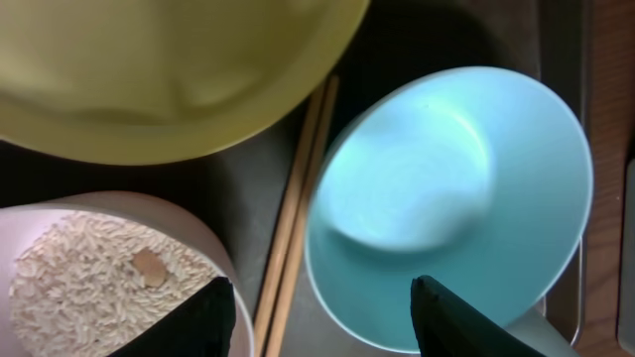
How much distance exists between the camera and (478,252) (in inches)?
6.40

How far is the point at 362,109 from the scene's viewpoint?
15.3cm

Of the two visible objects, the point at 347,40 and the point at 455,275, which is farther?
the point at 455,275

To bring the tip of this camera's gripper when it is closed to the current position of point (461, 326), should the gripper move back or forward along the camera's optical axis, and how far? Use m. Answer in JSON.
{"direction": "back", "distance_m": 0.031}

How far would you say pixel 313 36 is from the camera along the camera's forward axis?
131 mm

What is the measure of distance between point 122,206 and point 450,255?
152mm

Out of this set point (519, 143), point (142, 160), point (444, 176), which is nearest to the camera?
point (142, 160)

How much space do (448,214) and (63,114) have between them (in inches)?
7.29

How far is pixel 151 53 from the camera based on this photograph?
0.129m

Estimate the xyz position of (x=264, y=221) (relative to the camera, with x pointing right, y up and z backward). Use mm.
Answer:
(-28, -21, -162)

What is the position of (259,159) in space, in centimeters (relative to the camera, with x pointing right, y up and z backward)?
(-2.9, 1.0, -15.2)

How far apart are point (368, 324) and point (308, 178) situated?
2.75 inches

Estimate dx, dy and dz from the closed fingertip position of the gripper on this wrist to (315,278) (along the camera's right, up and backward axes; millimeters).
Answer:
(-1, -3, -24)

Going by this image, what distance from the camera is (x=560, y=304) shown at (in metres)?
0.209

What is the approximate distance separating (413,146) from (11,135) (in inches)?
6.51

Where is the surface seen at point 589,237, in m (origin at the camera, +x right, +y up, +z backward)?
(0.171, -0.037, -0.202)

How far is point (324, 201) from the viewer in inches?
6.22

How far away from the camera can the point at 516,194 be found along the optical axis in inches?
6.09

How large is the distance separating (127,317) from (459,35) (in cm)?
20.4

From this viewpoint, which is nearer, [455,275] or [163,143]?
[163,143]

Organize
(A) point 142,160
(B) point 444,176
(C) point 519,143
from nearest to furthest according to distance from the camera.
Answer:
(A) point 142,160 < (C) point 519,143 < (B) point 444,176

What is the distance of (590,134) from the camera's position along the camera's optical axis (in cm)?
18.0

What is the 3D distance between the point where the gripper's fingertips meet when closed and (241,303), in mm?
38

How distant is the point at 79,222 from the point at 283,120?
0.313 feet

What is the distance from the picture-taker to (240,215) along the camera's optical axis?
159 millimetres

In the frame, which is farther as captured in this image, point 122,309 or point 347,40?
point 122,309

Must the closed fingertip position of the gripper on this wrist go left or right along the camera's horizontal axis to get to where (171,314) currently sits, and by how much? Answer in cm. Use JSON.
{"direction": "left", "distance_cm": 3.1}
